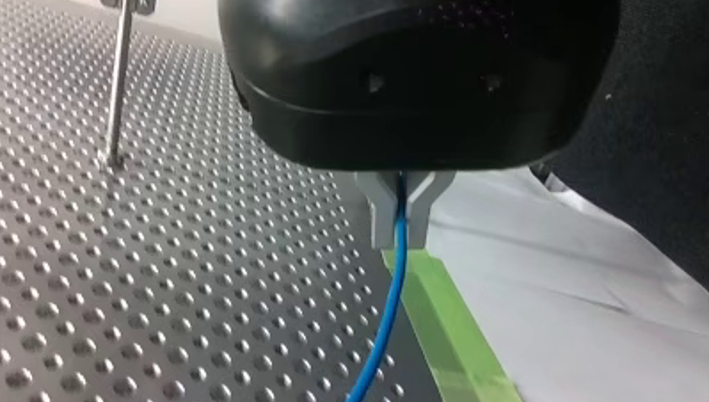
Query: From the camera, how far is the green tape @ column 445, row 335 in centimeters?
Result: 33.0 centimetres
Query: Can you tell me whether point column 139, row 210 or point column 633, row 329 is closer to the camera?
Result: point column 139, row 210
Query: Would you say the thin post @ column 116, row 86 is behind point column 624, row 310, depth-wise, from the camera's view?
Result: nope
Query: What's the straight distance from the thin post @ column 116, row 86 over to the green tape @ column 445, row 335 in centimeters?
Result: 26.6 centimetres
